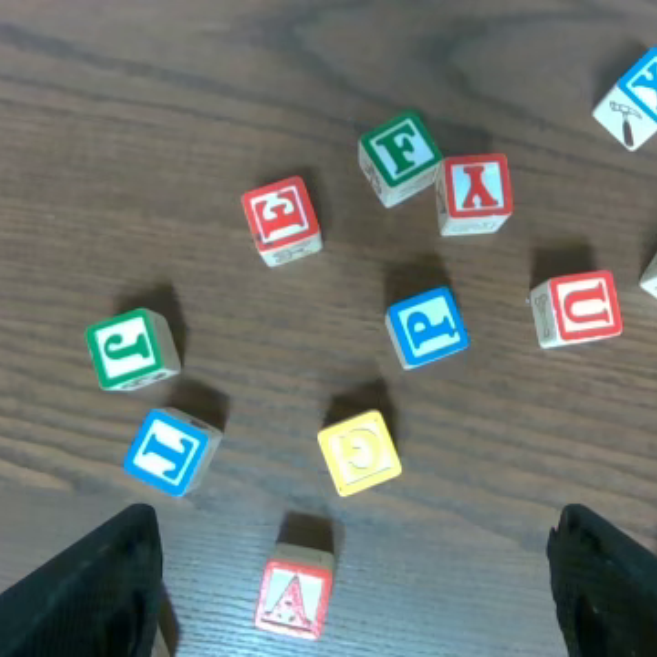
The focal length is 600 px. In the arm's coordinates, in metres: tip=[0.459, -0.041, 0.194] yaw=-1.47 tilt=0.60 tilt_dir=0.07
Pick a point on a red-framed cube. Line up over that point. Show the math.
Red-framed cube: pixel (280, 210)
Spot straight below the gripper: (339, 460)
Error right in the picture ~ -0.030 m
Error up in the picture ~ 0.114 m
Picture right, in the arm's axes = (cos(yaw), sin(yaw)) = (cos(-1.47), sin(-1.47)) = (0.101, -0.995)
Picture up, in the arm's axes = (-sin(yaw), cos(yaw)) = (0.995, 0.101)
Move = error right * picture right + error up * picture up = -0.030 * (0.101, -0.995) + 0.114 * (0.995, 0.101) = (0.110, 0.041) m
Target = tip + move = (0.459, -0.041) + (0.110, 0.041) = (0.569, 0.000) m
Length of the move = sqrt(0.110**2 + 0.041**2) = 0.117 m
Lined up before the move (within 0.02 m)? 0.117 >= 0.02, so no
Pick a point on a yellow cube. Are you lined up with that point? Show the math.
Yellow cube: pixel (356, 444)
Spot straight below the gripper: (339, 460)
Error right in the picture ~ 0.007 m
Error up in the picture ~ 0.007 m
Picture right, in the arm's axes = (cos(yaw), sin(yaw)) = (cos(-1.47), sin(-1.47)) = (0.101, -0.995)
Picture up, in the arm's axes = (-sin(yaw), cos(yaw)) = (0.995, 0.101)
Move = error right * picture right + error up * picture up = 0.007 * (0.101, -0.995) + 0.007 * (0.995, 0.101) = (0.008, -0.006) m
Target = tip + move = (0.459, -0.041) + (0.008, -0.006) = (0.467, -0.047) m
Length of the move = sqrt(0.008**2 + (-0.006)**2) = 0.010 m
Lined up (within 0.02 m)? 0.010 < 0.02, so yes
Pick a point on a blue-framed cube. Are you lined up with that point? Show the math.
Blue-framed cube: pixel (426, 322)
Spot straight below the gripper: (339, 460)
Error right in the picture ~ 0.037 m
Error up in the picture ~ 0.063 m
Picture right, in the arm's axes = (cos(yaw), sin(yaw)) = (cos(-1.47), sin(-1.47)) = (0.101, -0.995)
Picture up, in the arm's axes = (-sin(yaw), cos(yaw)) = (0.995, 0.101)
Move = error right * picture right + error up * picture up = 0.037 * (0.101, -0.995) + 0.063 * (0.995, 0.101) = (0.066, -0.030) m
Target = tip + move = (0.459, -0.041) + (0.066, -0.030) = (0.525, -0.071) m
Length of the move = sqrt(0.066**2 + (-0.030)**2) = 0.072 m
Lined up (within 0.02 m)? 0.072 >= 0.02, so no
